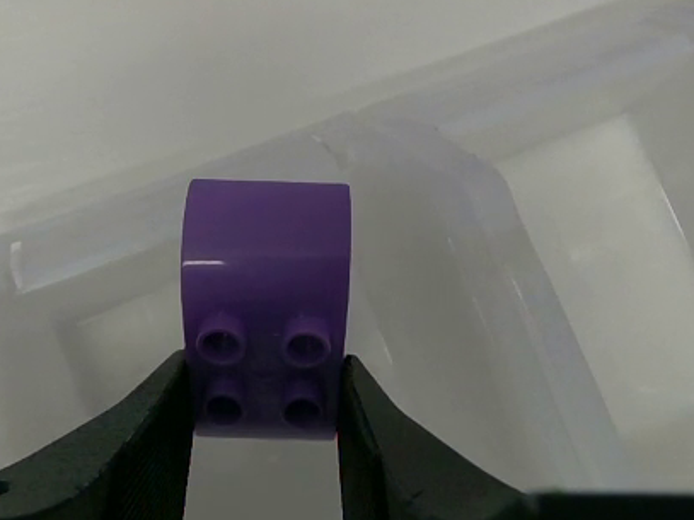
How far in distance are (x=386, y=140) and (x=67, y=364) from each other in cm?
11.8

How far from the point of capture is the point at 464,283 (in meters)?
0.15

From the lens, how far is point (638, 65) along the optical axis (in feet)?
0.71

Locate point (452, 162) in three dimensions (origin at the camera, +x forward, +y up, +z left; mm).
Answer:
(166, 23, -25)

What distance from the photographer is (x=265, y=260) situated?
0.393ft

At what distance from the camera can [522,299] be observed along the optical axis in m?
0.15

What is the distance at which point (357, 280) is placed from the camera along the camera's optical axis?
0.22m

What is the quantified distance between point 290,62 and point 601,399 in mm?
149

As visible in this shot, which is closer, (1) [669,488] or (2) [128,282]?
(2) [128,282]

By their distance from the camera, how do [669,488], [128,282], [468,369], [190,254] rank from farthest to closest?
[669,488]
[128,282]
[468,369]
[190,254]

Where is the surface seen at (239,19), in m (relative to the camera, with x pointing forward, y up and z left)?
(0.232, 0.083, 0.037)

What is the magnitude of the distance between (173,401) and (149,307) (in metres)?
0.10

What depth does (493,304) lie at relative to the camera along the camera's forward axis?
153 millimetres

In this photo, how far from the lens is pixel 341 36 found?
23.9cm

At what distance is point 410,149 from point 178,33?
103mm

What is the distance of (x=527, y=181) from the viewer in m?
0.24

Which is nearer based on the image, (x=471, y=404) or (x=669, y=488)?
(x=471, y=404)
